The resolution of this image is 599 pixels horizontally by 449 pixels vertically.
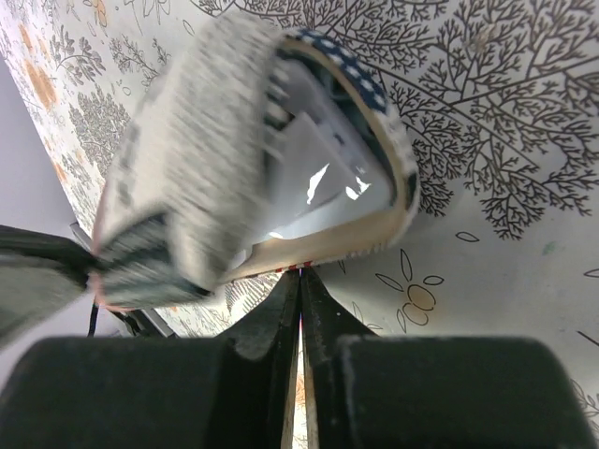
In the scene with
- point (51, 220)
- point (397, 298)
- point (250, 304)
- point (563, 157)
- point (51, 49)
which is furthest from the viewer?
point (51, 220)

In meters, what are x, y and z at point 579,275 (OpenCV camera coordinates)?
(0.059, 0.010, 0.077)

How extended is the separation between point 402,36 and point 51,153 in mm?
523

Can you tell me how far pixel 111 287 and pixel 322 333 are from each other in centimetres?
6.9

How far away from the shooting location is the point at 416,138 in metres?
0.091

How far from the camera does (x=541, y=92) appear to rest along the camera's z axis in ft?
0.223

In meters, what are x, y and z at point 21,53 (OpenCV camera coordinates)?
(-0.269, -0.167, 0.346)

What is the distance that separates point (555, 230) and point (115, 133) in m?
0.258

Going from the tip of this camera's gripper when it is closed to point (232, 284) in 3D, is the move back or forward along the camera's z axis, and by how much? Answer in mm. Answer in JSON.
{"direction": "forward", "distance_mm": 67}

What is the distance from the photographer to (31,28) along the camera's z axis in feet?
0.933

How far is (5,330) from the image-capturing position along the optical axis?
0.340 feet

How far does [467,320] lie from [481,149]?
0.164 feet

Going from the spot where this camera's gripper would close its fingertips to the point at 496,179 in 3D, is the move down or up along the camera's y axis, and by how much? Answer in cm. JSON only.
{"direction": "up", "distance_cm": 3.0}

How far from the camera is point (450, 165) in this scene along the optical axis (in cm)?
8.7

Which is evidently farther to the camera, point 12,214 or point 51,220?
point 51,220

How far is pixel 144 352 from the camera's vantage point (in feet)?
0.107

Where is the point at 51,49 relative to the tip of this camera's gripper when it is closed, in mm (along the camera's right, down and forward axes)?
(-186, -153, 122)

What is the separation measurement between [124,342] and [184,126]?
2.44 inches

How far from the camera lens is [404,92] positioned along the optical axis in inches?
3.43

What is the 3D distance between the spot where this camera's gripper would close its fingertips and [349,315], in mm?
58

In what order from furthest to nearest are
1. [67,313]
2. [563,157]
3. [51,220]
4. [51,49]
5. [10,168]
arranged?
[67,313] → [51,220] → [10,168] → [51,49] → [563,157]

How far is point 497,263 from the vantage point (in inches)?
3.52

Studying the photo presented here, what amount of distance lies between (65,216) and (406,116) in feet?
2.246

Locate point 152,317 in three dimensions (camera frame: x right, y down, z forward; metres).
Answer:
(-0.185, 0.109, 0.446)

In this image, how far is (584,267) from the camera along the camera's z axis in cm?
7.6

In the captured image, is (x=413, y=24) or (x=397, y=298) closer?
(x=413, y=24)

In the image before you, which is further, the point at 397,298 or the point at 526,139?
the point at 397,298
